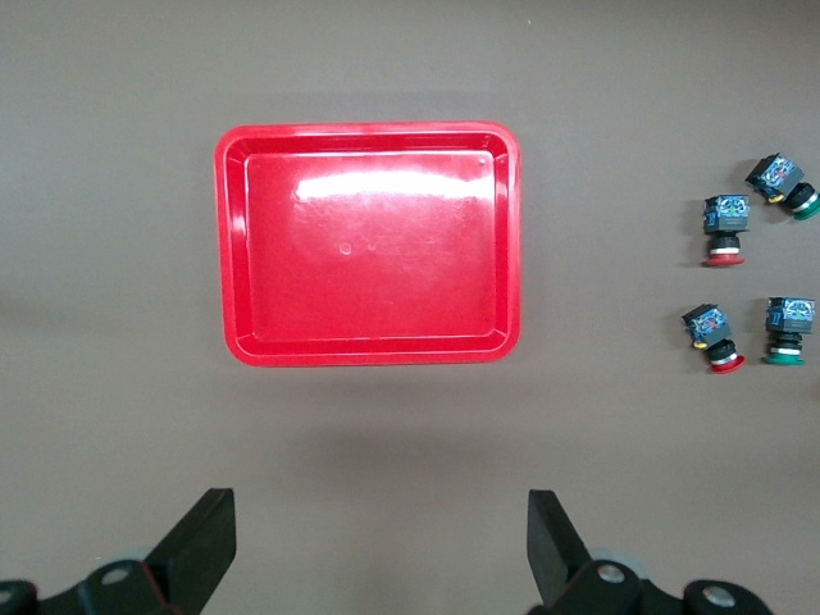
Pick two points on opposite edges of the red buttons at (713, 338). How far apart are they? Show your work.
Physical size ≈ 8.8 cm
Edge pixels: (699, 307), (728, 372)
Size in pixels = sqrt((728 - 699)^2 + (372 - 307)^2) = 71 px
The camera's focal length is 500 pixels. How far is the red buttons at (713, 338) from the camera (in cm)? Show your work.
Distance from the camera = focal length * physical size / size in pixels = 500 * 8.8 / 71 = 62.0 cm
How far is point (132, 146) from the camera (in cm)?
56.6
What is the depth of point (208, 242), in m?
0.582
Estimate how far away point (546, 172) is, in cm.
57.6
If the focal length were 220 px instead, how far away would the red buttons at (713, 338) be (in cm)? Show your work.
Distance from the camera = focal length * physical size / size in pixels = 220 * 8.8 / 71 = 27.3 cm
